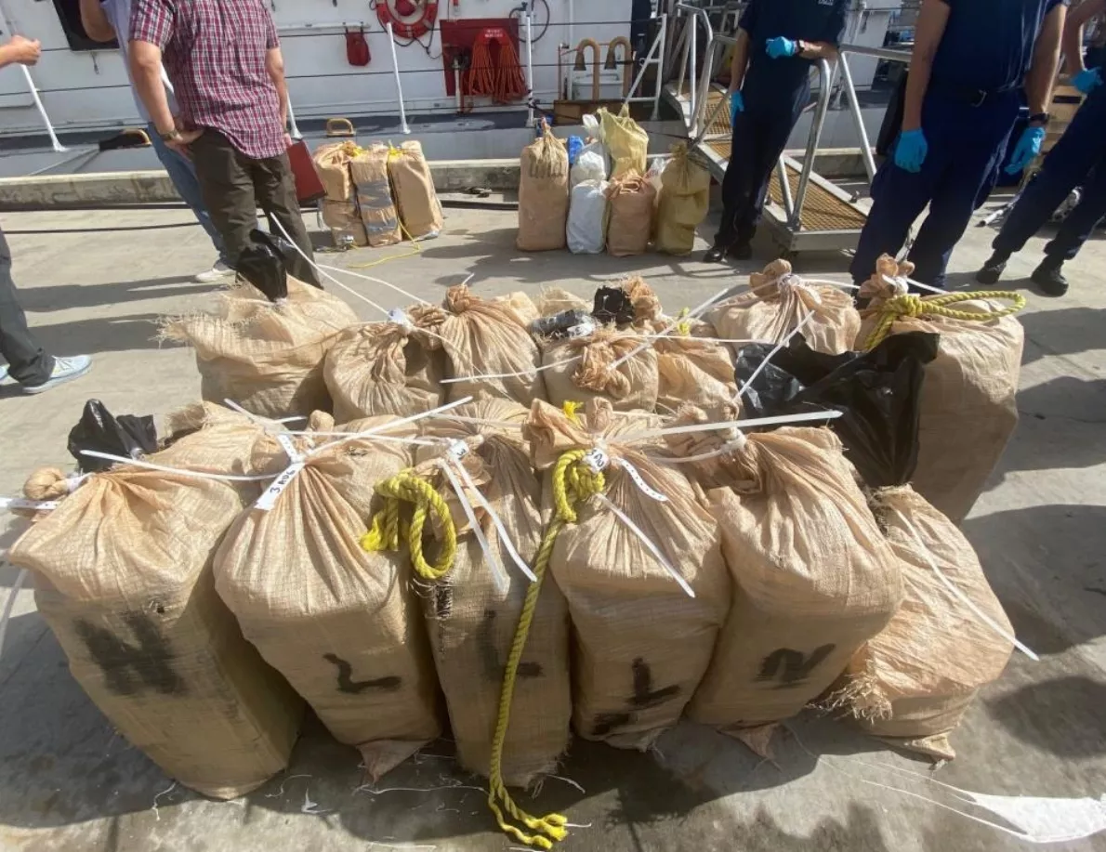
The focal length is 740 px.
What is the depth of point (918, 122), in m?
2.235
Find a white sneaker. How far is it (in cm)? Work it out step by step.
Location: (63, 373)
Edges: (24, 392), (91, 358)
Apparent span = sqrt((91 - 24)**2 + (392 - 358)**2) = 75 px
True span ~ 26.4 cm
Depth = focal length * true span / apparent span = 740 * 26.4 / 75 = 260.5 cm
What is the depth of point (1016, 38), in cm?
203.8
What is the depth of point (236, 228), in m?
2.657
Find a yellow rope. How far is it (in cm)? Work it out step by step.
Location: (939, 309)
Edges: (878, 320), (1024, 296)
Apparent span = sqrt((1024 - 878)**2 + (320 - 296)**2) = 148 px
True span ~ 30.2 cm
Depth = focal length * true span / apparent span = 740 * 30.2 / 148 = 151.0 cm
